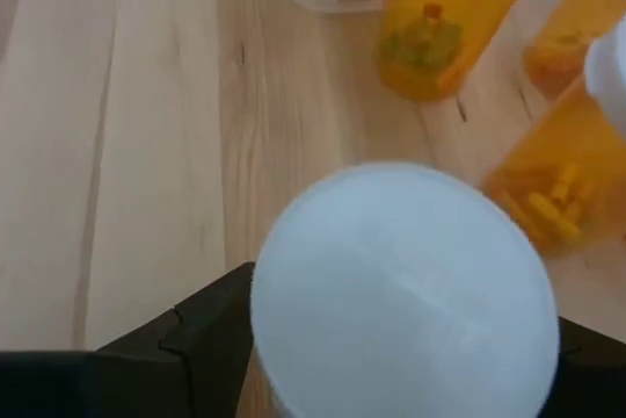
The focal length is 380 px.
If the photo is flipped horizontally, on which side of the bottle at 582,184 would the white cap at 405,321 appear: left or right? right
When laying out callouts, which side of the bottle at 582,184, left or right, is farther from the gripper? right
